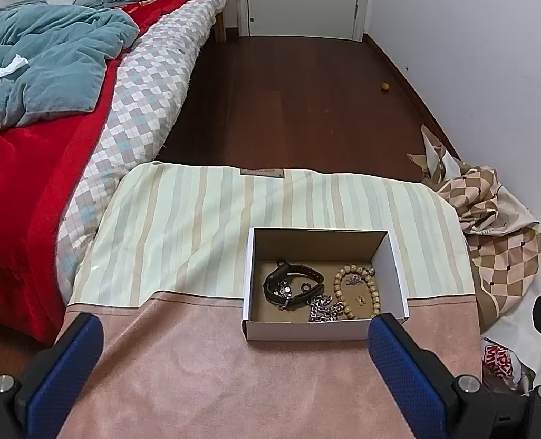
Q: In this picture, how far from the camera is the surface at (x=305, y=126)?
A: Estimated at 138.9 cm.
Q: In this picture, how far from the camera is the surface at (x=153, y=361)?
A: Estimated at 34.0 cm.
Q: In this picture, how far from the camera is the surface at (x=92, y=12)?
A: Estimated at 77.6 cm.
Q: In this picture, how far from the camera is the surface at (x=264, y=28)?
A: Estimated at 207.4 cm.
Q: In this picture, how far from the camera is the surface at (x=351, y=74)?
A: Estimated at 176.1 cm.
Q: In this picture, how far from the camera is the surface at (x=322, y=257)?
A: Estimated at 43.4 cm.
